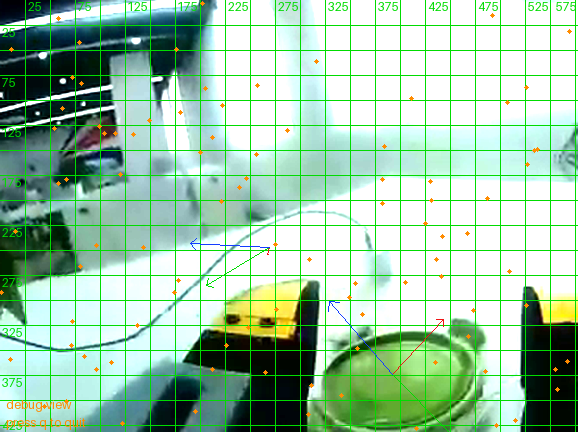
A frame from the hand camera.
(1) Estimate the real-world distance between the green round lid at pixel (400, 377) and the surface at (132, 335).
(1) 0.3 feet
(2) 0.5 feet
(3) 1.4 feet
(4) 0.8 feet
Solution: 3
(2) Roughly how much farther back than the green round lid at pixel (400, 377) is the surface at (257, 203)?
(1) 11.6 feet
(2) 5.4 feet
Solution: 1
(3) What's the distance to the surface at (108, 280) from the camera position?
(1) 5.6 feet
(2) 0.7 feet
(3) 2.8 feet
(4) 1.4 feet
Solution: 3
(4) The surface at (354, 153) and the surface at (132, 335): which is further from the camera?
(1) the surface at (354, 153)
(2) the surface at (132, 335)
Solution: 1
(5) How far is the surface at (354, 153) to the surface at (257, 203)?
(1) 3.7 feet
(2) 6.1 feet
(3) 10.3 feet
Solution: 2
